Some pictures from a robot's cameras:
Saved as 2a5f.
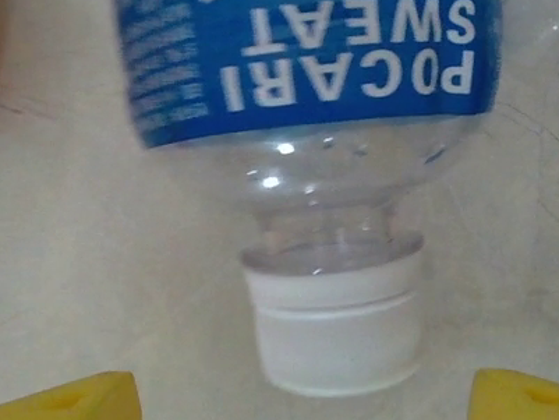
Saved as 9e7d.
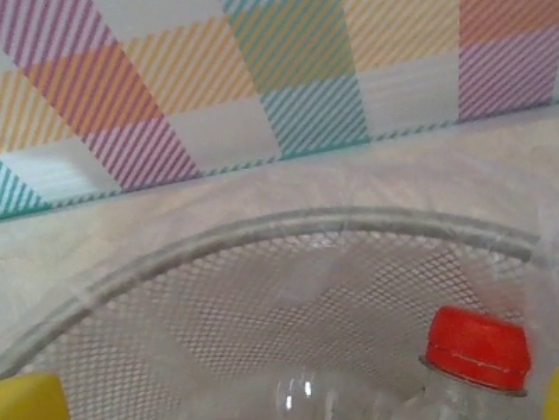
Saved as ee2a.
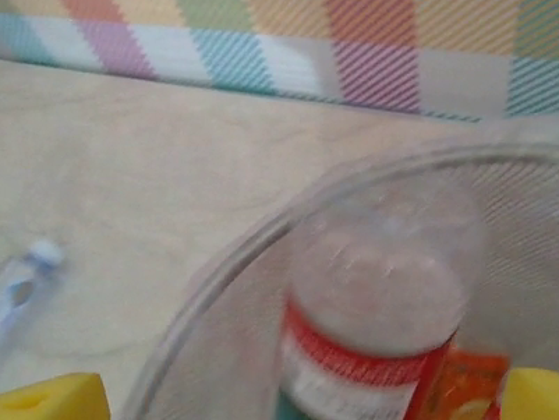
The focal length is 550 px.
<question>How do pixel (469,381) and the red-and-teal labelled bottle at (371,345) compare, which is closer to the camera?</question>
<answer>red-and-teal labelled bottle at (371,345)</answer>
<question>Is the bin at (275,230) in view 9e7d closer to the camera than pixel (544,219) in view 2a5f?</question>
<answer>no</answer>
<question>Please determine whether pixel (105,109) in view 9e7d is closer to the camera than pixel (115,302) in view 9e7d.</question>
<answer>no</answer>
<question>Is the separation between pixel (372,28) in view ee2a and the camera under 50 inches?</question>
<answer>yes</answer>
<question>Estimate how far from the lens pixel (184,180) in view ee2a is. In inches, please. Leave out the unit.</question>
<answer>23.8</answer>
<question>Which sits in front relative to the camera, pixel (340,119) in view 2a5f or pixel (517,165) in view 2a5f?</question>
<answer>pixel (340,119) in view 2a5f</answer>
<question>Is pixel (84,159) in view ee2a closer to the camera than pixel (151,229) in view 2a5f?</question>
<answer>no</answer>
